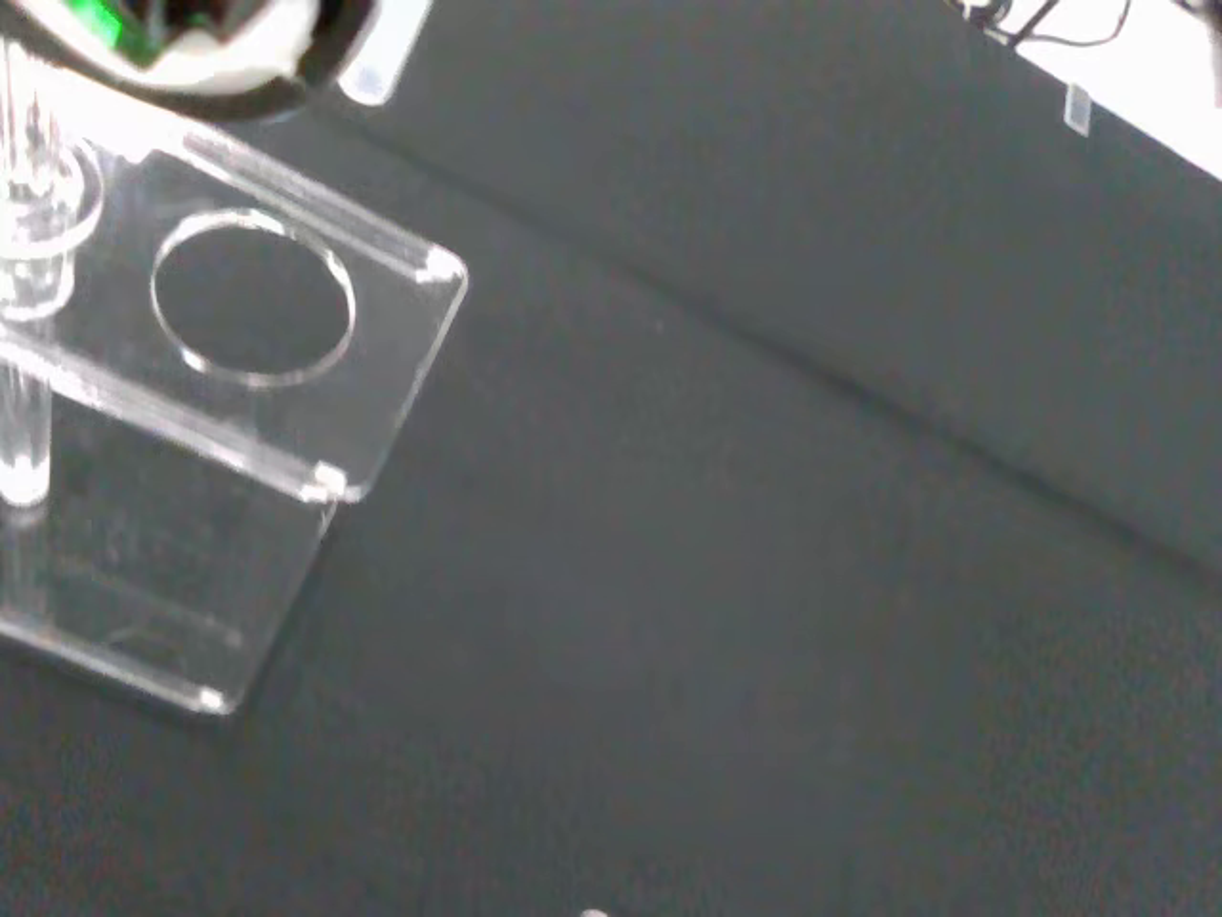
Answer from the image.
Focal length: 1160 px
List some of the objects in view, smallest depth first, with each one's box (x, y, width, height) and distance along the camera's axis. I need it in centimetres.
- clear glass tube: [0, 40, 82, 466], 26.2 cm
- clear acrylic rack: [0, 42, 466, 672], 47.0 cm

